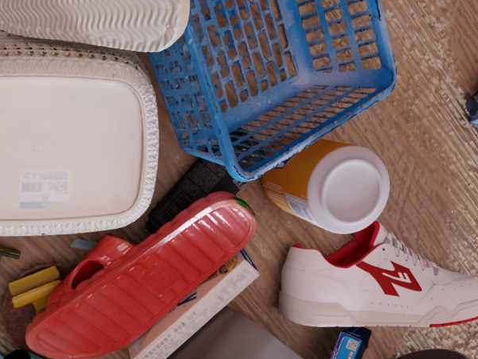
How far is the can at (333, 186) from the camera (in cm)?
70.6
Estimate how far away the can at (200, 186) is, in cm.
73.4
